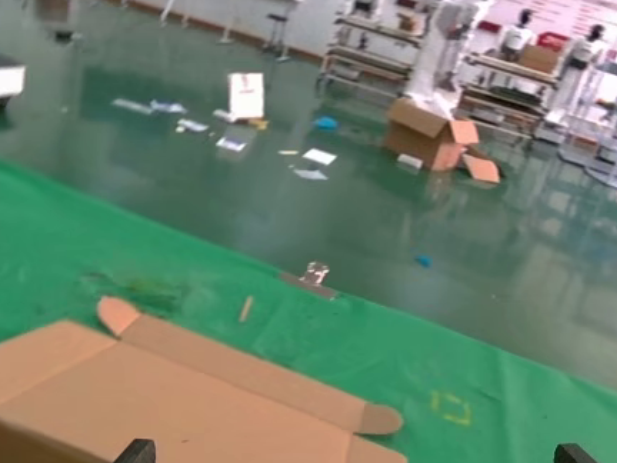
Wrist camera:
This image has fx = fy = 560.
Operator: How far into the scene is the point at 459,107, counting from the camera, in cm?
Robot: 608.7
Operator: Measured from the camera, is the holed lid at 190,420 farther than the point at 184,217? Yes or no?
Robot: no
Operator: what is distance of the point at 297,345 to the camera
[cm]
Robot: 58.3
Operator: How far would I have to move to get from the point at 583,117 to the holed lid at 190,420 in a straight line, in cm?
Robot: 666.2
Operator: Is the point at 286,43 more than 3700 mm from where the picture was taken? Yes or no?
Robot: yes
